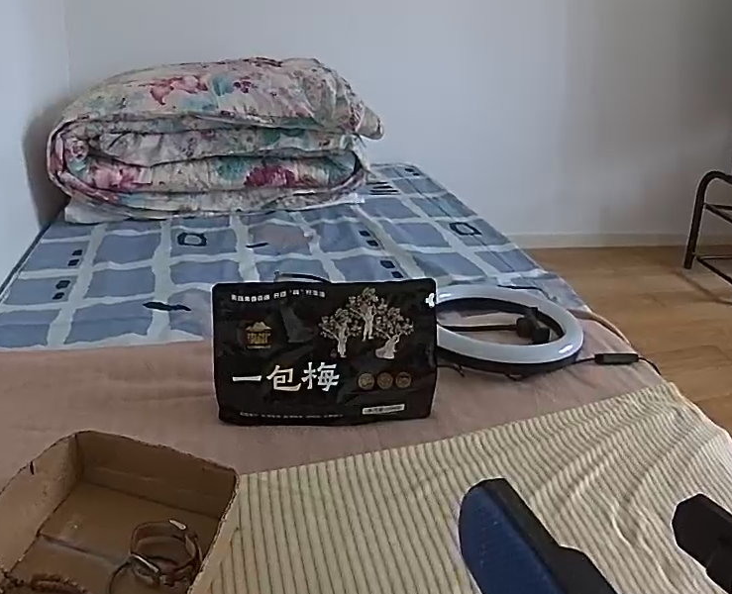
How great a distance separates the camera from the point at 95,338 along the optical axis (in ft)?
2.602

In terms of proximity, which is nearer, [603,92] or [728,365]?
[728,365]

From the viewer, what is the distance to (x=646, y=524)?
1.718 feet

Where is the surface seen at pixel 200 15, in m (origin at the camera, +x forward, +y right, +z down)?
(1.578, -0.435, -0.814)

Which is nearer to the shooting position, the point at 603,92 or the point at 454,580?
the point at 454,580

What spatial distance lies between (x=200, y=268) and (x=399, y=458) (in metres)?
0.582

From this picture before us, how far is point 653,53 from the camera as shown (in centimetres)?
198.6

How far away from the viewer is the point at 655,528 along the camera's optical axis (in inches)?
20.43

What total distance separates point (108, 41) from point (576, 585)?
1804 millimetres

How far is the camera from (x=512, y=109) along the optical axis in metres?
1.946

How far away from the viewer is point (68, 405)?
24.72 inches

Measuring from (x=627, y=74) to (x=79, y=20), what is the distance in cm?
184.4

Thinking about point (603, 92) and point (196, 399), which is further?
point (603, 92)

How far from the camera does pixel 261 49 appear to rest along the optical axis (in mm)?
1667

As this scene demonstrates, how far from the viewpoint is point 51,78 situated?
1328 mm

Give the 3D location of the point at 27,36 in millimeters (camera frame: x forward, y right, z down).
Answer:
(1121, -719, -599)

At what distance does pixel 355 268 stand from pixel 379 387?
1.531ft

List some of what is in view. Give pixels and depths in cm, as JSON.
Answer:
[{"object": "folded floral quilt", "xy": [212, 144], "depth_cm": 128.2}, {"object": "shallow cardboard box", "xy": [177, 475], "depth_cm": 49.2}, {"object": "black snack bag", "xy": [323, 353], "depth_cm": 63.6}]
